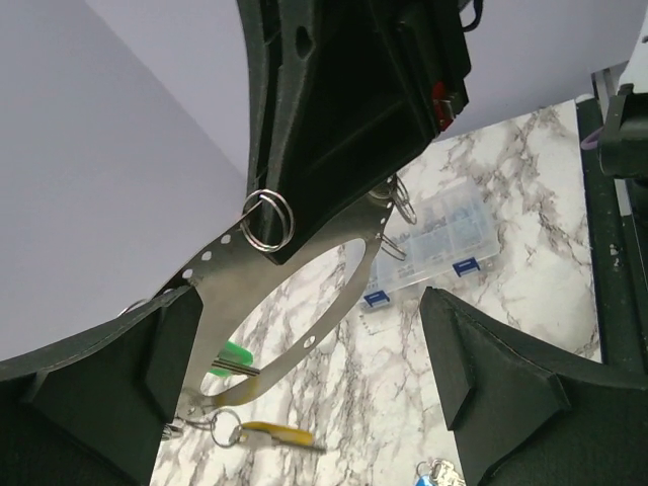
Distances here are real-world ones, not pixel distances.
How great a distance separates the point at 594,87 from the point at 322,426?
2.067 feet

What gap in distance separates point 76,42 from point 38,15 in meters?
0.060

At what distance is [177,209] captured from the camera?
848 millimetres

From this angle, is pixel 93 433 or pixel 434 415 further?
pixel 434 415

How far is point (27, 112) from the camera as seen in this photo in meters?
0.643

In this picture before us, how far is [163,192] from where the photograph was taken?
82.3cm

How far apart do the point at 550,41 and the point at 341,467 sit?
0.642 meters

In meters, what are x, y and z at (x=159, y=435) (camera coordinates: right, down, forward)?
(-0.050, 0.056, 0.118)

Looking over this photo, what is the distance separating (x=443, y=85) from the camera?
0.150m

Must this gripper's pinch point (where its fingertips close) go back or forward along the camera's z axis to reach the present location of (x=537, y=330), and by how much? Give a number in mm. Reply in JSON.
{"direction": "forward", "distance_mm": 252}

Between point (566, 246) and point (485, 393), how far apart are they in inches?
16.49

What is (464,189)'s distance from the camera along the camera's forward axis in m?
0.559

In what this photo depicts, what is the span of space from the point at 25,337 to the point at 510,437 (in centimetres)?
73.3

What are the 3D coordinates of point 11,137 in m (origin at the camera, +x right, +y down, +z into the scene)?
(-0.500, -0.175, 0.621)

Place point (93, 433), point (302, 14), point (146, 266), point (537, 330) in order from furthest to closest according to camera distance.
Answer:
point (146, 266) > point (537, 330) > point (302, 14) > point (93, 433)

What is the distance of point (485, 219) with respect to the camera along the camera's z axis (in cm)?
48.3

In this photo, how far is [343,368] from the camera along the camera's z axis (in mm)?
508

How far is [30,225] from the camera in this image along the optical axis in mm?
628

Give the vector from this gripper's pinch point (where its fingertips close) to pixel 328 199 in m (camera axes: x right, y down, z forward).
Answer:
(0.007, -0.038, 0.012)

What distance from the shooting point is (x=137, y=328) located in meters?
0.104

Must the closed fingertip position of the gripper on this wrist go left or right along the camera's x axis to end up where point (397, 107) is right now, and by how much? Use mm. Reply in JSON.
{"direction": "right", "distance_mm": 33}

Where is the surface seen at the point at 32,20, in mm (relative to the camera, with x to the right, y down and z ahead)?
(-498, -384, 666)

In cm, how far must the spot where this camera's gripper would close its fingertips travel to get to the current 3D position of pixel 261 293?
3.6

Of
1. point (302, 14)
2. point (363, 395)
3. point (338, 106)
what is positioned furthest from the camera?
point (363, 395)

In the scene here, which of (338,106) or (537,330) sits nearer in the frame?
(338,106)

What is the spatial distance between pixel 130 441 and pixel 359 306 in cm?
45.4

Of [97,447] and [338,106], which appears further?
[338,106]
